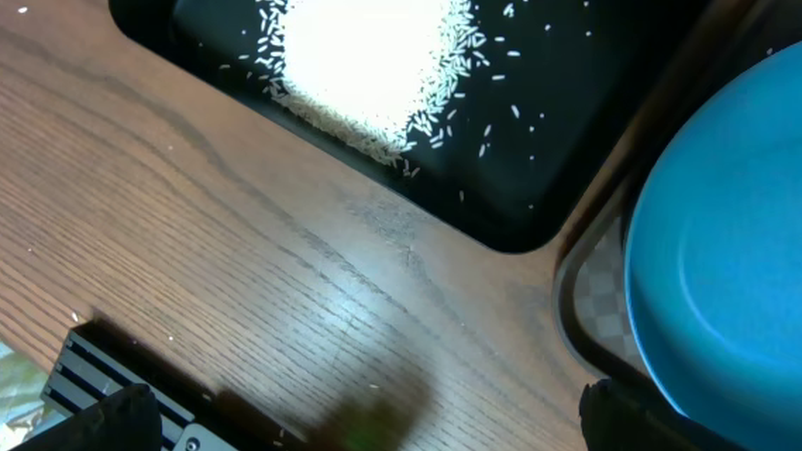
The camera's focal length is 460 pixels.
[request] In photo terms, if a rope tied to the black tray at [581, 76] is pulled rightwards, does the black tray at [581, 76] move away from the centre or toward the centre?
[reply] away from the centre
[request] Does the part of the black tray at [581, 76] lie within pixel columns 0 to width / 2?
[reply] no
